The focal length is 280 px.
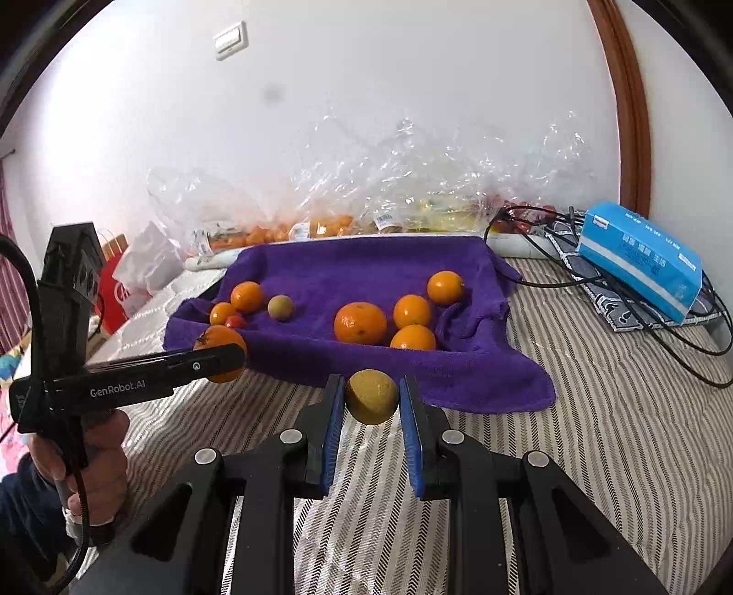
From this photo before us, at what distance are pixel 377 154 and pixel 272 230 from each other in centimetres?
25.9

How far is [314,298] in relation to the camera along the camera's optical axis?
0.318 metres

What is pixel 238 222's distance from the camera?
525mm

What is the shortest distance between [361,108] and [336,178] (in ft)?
0.490

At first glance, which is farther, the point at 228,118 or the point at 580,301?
the point at 228,118

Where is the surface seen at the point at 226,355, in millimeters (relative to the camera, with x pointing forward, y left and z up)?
(170, 98, -29)

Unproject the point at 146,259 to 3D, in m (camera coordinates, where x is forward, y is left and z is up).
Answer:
(0.533, 0.570, 0.131)

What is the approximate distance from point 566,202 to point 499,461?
1.641 ft

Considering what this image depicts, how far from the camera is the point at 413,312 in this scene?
222 millimetres

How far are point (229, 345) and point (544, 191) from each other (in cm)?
47.1

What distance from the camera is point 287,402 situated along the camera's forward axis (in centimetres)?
20.1

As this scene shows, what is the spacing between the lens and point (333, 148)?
465 mm

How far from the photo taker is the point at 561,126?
1.126 feet

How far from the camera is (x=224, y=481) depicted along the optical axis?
2.43 inches

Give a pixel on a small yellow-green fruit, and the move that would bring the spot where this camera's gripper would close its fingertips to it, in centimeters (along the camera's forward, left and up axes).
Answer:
[371, 396], offset (-1.8, 0.2, 0.2)

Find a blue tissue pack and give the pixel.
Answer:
(639, 258)

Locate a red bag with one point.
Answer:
[112,293]

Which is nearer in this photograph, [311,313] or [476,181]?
[311,313]

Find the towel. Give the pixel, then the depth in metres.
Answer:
(366, 265), 0.362 metres

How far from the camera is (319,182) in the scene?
0.463 m

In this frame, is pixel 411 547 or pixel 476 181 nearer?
pixel 411 547
